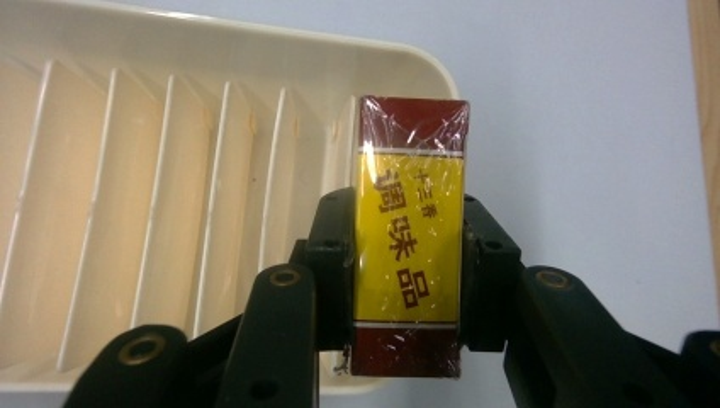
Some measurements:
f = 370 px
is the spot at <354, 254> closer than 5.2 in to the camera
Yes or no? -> yes
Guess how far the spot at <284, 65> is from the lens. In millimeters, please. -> 155 mm
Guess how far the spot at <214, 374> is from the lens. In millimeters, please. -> 63 mm
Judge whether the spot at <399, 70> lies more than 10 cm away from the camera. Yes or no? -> yes
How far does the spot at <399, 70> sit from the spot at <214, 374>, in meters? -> 0.131 m
